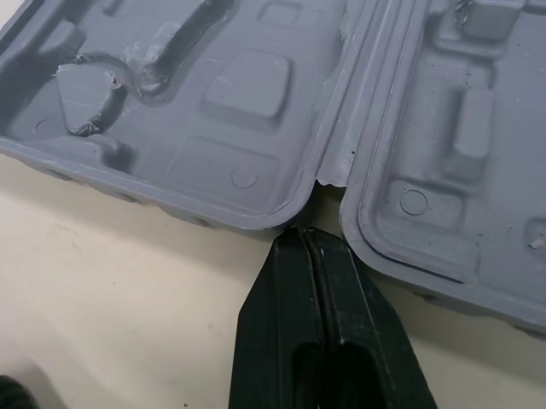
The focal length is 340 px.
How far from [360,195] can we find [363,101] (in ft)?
0.10

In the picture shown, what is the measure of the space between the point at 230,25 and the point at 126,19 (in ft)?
0.13

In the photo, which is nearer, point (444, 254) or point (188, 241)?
point (444, 254)

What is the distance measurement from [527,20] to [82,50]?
15.7cm

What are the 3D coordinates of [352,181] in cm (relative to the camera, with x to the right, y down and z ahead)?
(1.9, -0.6, 8.3)

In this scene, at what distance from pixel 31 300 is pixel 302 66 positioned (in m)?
0.12

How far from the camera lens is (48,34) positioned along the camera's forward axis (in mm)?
119

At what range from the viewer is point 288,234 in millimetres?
85

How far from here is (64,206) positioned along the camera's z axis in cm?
10.8

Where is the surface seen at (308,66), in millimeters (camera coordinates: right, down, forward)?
(11, -49, 117)

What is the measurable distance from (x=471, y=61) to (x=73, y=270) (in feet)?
0.48

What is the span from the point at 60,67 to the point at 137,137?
4.2 cm

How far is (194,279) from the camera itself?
0.10 meters

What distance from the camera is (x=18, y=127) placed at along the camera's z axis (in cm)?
11.2

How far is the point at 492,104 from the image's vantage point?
10.4 cm

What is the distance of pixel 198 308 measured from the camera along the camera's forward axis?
95 millimetres

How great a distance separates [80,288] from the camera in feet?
0.33

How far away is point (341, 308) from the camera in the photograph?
61 mm

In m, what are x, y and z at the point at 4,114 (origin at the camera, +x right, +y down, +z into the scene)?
(-0.091, -0.031, 0.111)

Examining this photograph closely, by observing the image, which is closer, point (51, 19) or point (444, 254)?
point (444, 254)
